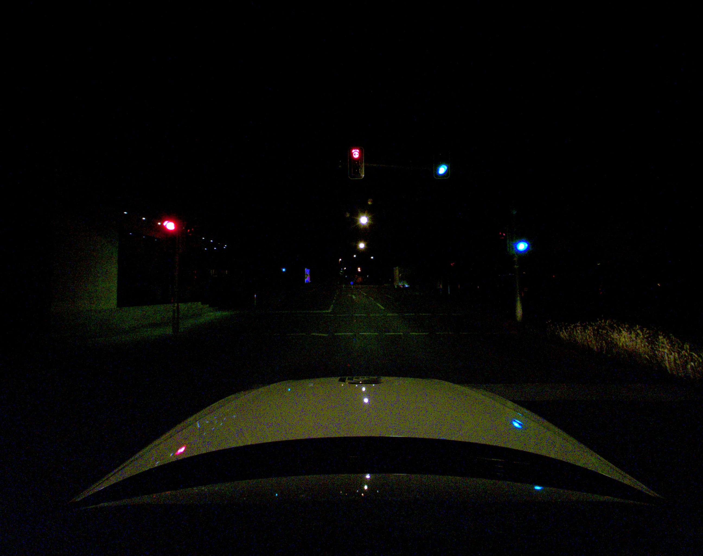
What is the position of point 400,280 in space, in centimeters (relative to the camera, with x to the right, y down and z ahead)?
(526, 48, 3157)

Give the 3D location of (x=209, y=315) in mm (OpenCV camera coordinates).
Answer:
(-6035, 1567, 10828)

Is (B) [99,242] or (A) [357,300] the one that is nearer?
(B) [99,242]

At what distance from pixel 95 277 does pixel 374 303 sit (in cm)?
1259

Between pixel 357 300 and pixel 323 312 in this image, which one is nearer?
pixel 323 312

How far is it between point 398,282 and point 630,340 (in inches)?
1088

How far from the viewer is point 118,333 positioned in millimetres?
7185

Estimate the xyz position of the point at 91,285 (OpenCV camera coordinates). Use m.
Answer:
(-6.70, 0.23, 6.65)

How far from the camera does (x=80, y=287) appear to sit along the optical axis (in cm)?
637

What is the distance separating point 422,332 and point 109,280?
870cm

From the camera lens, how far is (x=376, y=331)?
765 cm

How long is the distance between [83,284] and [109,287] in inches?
27.1

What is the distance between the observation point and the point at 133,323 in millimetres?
7801

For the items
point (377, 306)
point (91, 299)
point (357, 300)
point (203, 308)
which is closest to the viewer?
point (91, 299)

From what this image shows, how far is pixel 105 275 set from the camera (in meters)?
7.04

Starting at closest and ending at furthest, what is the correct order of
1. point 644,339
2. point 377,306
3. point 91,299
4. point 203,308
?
point 644,339 → point 91,299 → point 203,308 → point 377,306

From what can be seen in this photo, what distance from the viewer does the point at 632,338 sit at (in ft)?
16.1

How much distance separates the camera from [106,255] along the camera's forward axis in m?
7.07

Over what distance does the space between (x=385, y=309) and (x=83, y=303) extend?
10614 mm

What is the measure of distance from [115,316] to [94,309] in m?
0.61

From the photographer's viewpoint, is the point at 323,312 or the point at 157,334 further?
the point at 323,312

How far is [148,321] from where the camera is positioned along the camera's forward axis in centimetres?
837

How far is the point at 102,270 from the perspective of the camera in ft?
22.7
